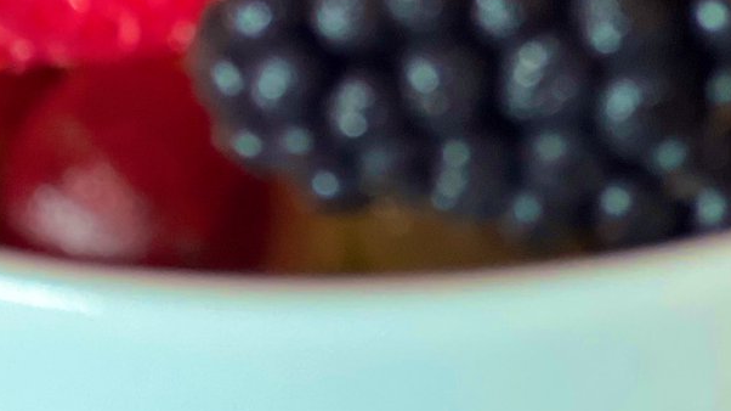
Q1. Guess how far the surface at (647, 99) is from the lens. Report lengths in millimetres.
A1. 124

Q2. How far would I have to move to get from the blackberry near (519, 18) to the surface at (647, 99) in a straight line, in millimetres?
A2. 7

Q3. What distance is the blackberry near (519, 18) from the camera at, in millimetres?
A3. 125

